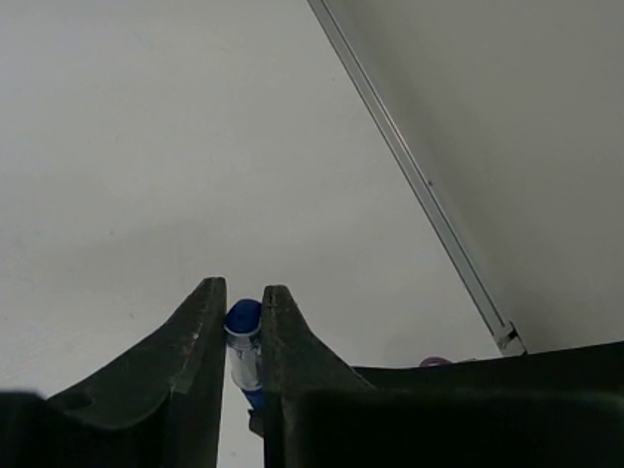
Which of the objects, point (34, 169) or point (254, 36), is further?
point (254, 36)

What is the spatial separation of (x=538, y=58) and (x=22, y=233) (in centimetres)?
59.0

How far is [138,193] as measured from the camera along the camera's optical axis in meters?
0.478

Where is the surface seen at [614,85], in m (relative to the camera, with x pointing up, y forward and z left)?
(0.161, 0.649, -0.326)

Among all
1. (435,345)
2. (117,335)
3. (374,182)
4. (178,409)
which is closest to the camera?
(178,409)

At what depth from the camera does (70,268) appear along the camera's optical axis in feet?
1.369

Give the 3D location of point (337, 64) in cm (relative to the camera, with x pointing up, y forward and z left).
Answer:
(21.2, 72.6, -3.0)

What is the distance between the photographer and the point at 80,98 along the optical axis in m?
0.481

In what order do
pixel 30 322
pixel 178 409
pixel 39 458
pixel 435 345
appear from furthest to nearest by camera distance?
pixel 435 345 → pixel 30 322 → pixel 178 409 → pixel 39 458

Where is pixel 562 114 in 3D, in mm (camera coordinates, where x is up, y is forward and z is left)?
(138, 692, -289)

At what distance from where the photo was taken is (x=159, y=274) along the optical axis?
46.0cm

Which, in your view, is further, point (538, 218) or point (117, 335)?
point (538, 218)

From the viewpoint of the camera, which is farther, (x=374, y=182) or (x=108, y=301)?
(x=374, y=182)

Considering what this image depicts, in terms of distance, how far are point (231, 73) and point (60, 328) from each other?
1.079ft

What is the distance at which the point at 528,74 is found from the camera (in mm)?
704

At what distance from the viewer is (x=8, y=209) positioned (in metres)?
0.406

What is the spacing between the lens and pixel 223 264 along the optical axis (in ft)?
1.646

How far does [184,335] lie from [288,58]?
0.613m

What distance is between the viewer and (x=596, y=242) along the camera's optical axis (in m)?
0.706

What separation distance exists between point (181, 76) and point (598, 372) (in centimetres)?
48.6

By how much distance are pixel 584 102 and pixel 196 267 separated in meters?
0.479

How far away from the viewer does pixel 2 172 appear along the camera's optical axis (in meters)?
0.414

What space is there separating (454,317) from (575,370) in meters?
0.502
